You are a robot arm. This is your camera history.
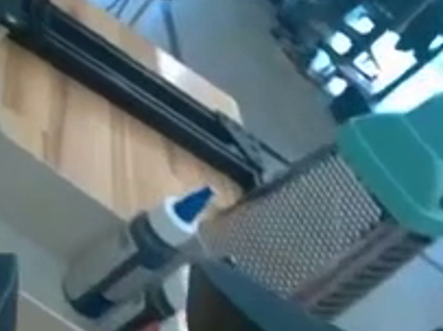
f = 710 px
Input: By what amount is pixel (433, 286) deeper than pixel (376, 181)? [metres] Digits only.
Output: 3.46
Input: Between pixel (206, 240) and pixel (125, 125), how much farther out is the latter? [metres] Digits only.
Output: 0.17
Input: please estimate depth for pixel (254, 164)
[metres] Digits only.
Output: 0.78
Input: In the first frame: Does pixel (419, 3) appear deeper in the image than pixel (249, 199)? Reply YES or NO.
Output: YES
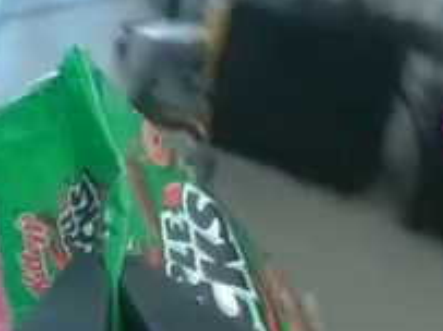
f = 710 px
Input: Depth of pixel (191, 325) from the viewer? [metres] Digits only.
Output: 0.08
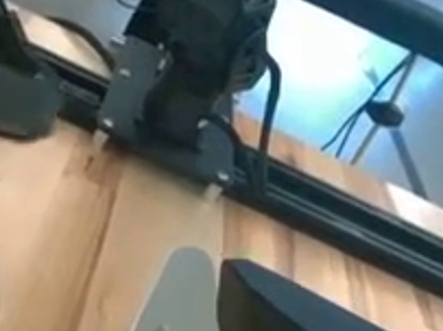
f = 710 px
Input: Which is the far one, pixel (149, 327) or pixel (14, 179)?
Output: pixel (14, 179)
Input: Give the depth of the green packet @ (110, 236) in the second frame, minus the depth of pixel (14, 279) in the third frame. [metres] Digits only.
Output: -0.32
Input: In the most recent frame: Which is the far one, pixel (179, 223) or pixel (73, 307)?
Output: pixel (179, 223)
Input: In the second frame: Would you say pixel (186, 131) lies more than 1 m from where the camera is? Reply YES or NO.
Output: YES
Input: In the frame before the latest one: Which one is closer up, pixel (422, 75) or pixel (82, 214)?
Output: pixel (82, 214)
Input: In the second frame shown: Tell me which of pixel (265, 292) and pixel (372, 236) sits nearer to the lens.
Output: pixel (265, 292)
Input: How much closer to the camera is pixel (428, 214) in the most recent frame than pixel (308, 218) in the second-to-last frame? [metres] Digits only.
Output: 1.59
